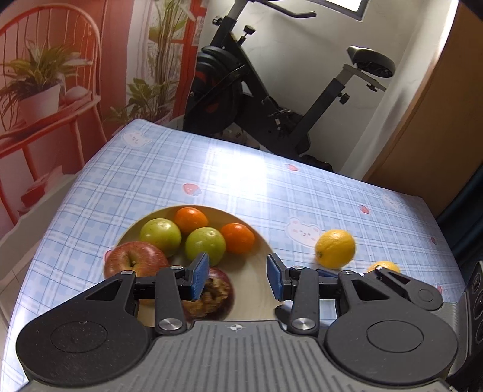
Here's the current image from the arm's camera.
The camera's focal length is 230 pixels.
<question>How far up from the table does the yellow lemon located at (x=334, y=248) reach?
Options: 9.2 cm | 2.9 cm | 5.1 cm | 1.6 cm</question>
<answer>5.1 cm</answer>
